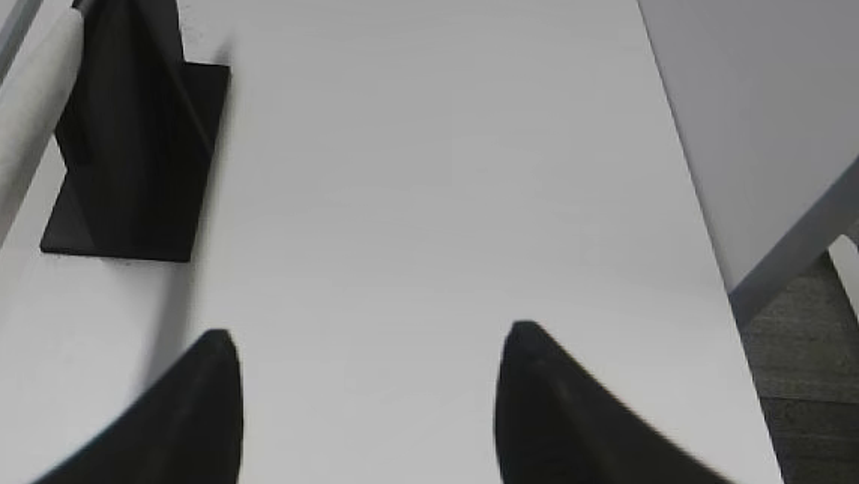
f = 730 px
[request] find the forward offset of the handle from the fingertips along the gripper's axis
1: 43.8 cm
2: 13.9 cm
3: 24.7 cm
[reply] 2
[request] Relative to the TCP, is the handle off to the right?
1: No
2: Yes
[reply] 1
